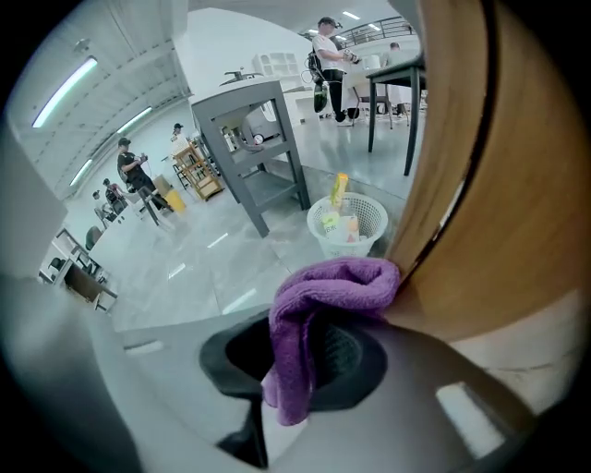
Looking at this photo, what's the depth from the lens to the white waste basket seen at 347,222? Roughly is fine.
0.52 metres.
